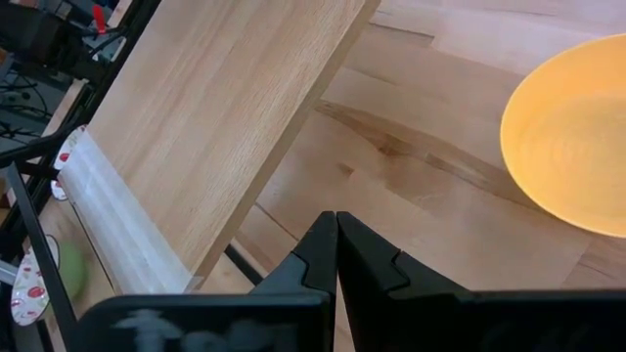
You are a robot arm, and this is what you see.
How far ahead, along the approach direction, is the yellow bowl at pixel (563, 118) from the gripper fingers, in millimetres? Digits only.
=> 124
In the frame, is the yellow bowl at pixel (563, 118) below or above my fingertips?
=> above
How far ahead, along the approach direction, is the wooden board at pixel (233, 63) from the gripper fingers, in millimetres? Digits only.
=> 114
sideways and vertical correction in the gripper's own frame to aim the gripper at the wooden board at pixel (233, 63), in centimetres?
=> 5.9 left, 5.2 up
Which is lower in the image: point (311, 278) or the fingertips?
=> point (311, 278)
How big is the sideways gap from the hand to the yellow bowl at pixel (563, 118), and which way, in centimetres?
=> 16.5 right
